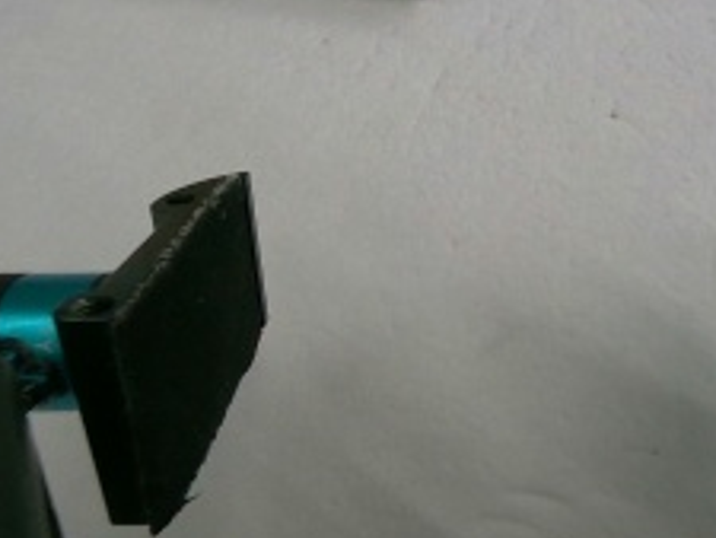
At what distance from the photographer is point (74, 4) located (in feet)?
0.57

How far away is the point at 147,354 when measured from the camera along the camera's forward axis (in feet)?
0.21

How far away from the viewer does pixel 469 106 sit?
0.14m

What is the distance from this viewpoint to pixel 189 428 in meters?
0.07

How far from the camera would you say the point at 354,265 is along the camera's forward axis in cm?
12.4

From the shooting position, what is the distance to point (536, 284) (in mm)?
116

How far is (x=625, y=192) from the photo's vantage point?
123mm

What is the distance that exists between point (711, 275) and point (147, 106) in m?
0.12

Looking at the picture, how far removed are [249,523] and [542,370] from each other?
50 millimetres

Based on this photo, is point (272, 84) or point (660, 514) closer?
point (660, 514)

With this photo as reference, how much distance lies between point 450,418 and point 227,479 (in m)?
0.04

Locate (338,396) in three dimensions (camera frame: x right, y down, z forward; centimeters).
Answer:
(-0.3, 2.0, 11.2)

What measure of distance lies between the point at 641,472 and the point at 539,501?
1.6 cm

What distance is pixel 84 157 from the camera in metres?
0.15

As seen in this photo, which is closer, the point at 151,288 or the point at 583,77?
the point at 151,288

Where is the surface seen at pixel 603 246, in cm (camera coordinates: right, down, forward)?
(4.4, -0.4, 11.8)

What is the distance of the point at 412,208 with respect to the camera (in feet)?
0.42

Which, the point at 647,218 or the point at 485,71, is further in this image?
the point at 485,71

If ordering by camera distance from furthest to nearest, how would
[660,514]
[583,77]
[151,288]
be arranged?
[583,77] → [660,514] → [151,288]

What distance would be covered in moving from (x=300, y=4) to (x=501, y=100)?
2.18 inches

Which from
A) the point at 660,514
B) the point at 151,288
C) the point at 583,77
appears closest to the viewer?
the point at 151,288

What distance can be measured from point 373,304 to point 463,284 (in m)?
0.02

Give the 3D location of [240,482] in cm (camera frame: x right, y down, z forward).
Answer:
(-1.7, 3.2, 10.8)
